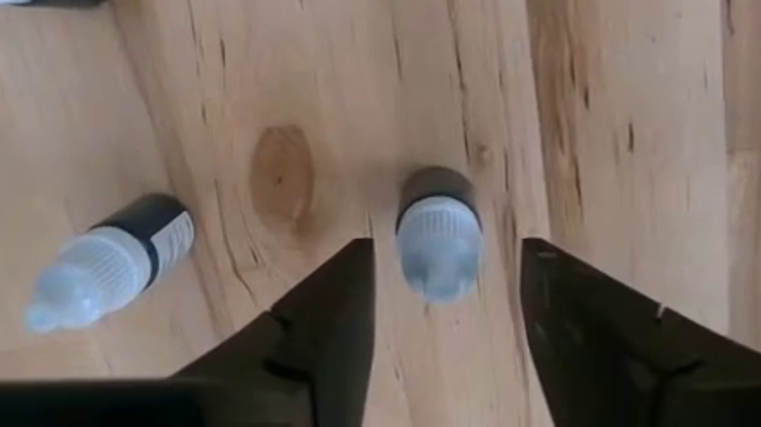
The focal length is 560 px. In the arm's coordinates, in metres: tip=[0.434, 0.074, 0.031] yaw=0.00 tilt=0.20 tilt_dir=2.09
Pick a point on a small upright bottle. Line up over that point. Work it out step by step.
Small upright bottle: at (440, 232)
Going straight down, the gripper lands at: (454, 260)
Error right in the picture ≈ -0.003 m
Error up in the picture ≈ 0.007 m
Picture right, in the arm's axes = (cos(yaw), sin(yaw)) = (cos(0.00), sin(0.00)) = (1.000, 0.000)
Picture up, in the arm's axes = (-sin(yaw), cos(yaw)) = (0.000, 1.000)
Move = error right × picture right + error up × picture up = -0.003 × (1.000, 0.000) + 0.007 × (0.000, 1.000) = (-0.003, 0.007) m
Target = tip + move = (0.434, 0.074) + (-0.003, 0.007) = (0.431, 0.081) m
Length of the move = √((-0.003)² + 0.007²) = 0.008 m
Lined up already (within 0.02 m)? 0.008 < 0.02, so yes
